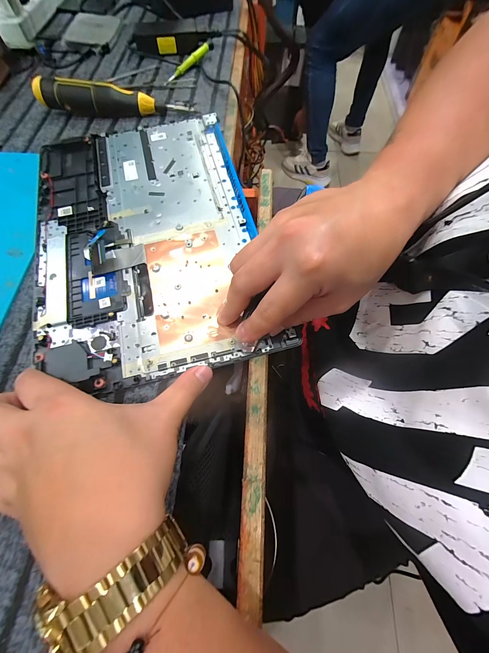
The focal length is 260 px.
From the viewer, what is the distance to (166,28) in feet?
1.50

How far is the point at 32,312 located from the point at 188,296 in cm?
15.5

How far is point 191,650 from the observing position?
11.2 cm

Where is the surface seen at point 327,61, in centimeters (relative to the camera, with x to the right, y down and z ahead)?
(33.8, -108.1, 108.1)

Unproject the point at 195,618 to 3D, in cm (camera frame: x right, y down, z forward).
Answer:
(-2.2, 13.4, 12.1)

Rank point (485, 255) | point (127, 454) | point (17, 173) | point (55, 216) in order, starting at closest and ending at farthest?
point (127, 454) < point (485, 255) < point (55, 216) < point (17, 173)

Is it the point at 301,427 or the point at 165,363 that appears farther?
the point at 301,427

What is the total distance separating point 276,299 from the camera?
0.19 metres

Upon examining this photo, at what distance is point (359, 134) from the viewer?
4.953 ft

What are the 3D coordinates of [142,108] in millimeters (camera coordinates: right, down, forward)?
(-151, -322, 391)

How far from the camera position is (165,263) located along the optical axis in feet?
0.92

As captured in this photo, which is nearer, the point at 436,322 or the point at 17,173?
the point at 436,322

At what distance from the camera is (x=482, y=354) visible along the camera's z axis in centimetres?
16.3

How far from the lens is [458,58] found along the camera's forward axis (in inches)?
9.04

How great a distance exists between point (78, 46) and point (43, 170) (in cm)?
34.1

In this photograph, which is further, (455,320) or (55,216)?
(55,216)

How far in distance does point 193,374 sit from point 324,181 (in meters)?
1.53

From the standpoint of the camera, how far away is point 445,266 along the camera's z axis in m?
0.20

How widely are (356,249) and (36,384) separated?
0.24m

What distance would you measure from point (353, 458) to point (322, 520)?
0.21 meters

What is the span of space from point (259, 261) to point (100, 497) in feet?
0.56

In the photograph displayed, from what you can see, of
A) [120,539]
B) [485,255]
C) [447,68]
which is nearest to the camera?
[120,539]

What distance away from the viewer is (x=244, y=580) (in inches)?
7.28
